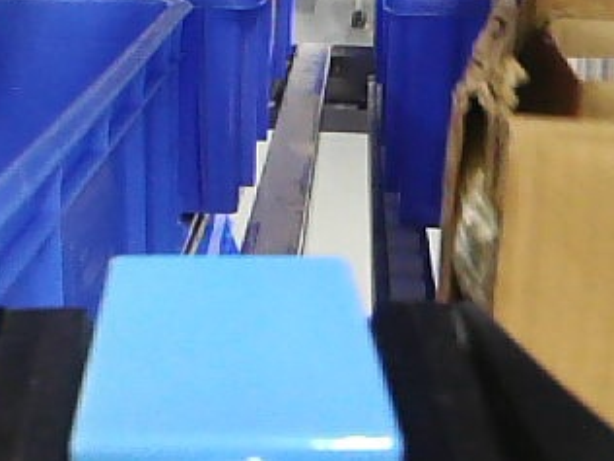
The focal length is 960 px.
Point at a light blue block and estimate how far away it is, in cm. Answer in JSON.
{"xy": [236, 446], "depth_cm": 8.3}
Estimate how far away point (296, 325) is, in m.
0.100
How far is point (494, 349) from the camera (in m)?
0.105
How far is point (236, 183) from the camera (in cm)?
69.1
